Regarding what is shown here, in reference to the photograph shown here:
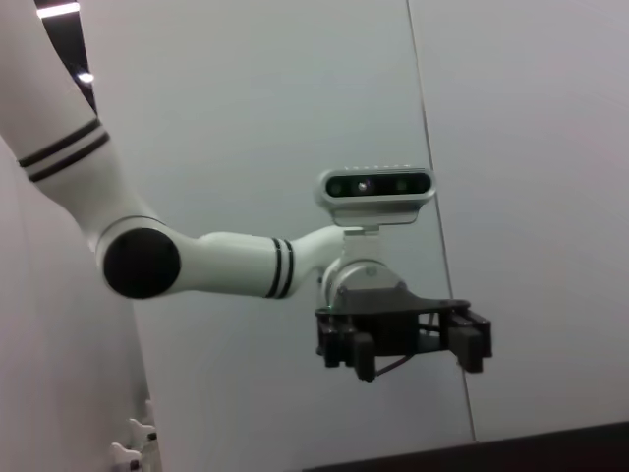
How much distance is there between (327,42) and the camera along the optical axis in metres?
0.721

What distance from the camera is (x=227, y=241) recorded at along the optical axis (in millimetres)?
510

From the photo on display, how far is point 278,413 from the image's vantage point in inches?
29.20

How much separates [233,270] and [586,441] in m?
0.476

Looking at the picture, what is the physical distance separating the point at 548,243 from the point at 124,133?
1.762ft

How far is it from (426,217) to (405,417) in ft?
0.817

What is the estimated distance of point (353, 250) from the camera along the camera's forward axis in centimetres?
53.3

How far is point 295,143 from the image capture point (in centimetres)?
73.0

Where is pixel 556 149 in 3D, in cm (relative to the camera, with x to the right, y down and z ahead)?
(28.6, -10.6, 72.8)

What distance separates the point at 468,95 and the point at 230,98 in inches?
11.37

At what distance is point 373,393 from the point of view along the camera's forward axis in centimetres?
74.1

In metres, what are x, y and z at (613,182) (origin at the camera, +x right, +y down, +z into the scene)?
(0.354, -0.067, 0.728)

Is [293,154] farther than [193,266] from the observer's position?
Yes

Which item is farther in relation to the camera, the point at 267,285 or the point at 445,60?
the point at 445,60

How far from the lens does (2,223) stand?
1508 millimetres

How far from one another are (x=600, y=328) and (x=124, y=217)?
1.897 ft

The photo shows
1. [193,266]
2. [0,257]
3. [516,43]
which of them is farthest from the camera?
[0,257]

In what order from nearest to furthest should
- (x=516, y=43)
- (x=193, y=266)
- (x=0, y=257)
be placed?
(x=193, y=266), (x=516, y=43), (x=0, y=257)

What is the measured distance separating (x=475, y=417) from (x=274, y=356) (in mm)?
260

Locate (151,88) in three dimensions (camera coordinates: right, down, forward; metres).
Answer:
(-0.206, -0.182, 0.729)

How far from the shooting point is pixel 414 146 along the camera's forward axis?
72.9 cm

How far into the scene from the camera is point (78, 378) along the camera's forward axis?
5.751 feet

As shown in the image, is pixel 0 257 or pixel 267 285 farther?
pixel 0 257
